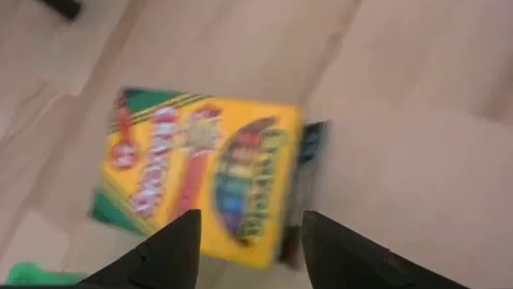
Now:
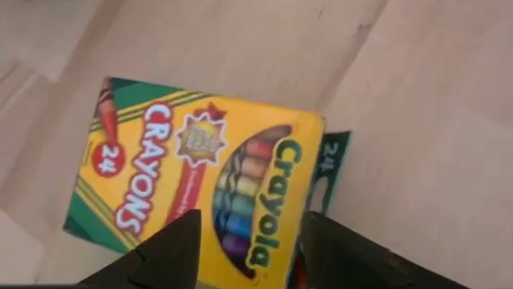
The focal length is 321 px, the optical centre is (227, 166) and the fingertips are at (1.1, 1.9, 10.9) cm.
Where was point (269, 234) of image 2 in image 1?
[261, 209]
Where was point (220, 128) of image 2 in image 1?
[217, 123]
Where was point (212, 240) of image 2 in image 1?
[211, 219]
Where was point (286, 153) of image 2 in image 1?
[270, 140]
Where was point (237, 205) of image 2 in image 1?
[232, 186]
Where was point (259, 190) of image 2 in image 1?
[250, 172]
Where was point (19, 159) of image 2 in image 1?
[47, 162]
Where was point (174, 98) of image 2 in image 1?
[178, 101]
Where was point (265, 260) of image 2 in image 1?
[258, 231]
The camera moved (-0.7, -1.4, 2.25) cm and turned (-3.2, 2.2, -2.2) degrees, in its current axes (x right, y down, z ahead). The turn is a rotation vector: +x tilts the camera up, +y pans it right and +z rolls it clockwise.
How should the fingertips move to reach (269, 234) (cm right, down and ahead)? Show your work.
Same point in image 1: (261, 209)
Lens distortion: small
Without the rotation = (261, 209) rotated by (3.2, -2.2, 2.2) degrees = (247, 192)
Shift in y = 192 − 234 = -42 px
Pixels from centre = 192 − 166 = 26 px
Depth = (focal length × move down − pixels from centre × move ahead) ÷ shift = (321 × (-1.4) − 26 × 2.25) ÷ (-42) = (-449.4 − 58.5) ÷ (-42) = -507.9 ÷ (-42) = 12.1 cm
Right of the camera = (x − centre x) × depth ÷ focal length = (269 − 227) × 12.1 ÷ 321 = 1.6 cm
Down from the camera = (y − centre y) × depth ÷ focal length = (234 − 166) × 12.1 ÷ 321 = 2.6 cm
From the fingertips = (right, down, depth) − fingertips = (1.6, 2.6, 12.1) − (1.1, 1.9, 10.9) = (0.5, 0.7, 1.2) cm
Would closing now pinch that exact spot? maybe
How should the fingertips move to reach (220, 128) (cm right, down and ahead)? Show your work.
Same point in image 1: (217, 123)
Lens distortion: small
Without the rotation = (217, 123) rotated by (3.2, -2.2, 2.2) degrees = (207, 104)
Shift in y = 104 − 128 = -24 px
Pixels from centre = 104 − 166 = -62 px
Depth = (focal length × move down − pixels from centre × move ahead) ÷ shift = (321 × (-1.4) − (-62) × 2.25) ÷ (-24) = (-449.4 − (-139.5)) ÷ (-24) = -309.9 ÷ (-24) = 12.9 cm
Right of the camera = (x − centre x) × depth ÷ focal length = (220 − 227) × 12.9 ÷ 321 = -0.3 cm
Down from the camera = (y − centre y) × depth ÷ focal length = (128 − 166) × 12.9 ÷ 321 = -1.5 cm
From the fingertips = (right, down, depth) − fingertips = (-0.3, -1.5, 12.9) − (1.1, 1.9, 10.9) = (-1.4, -3.4, 2.0) cm
Would closing now pinch that exact spot? no
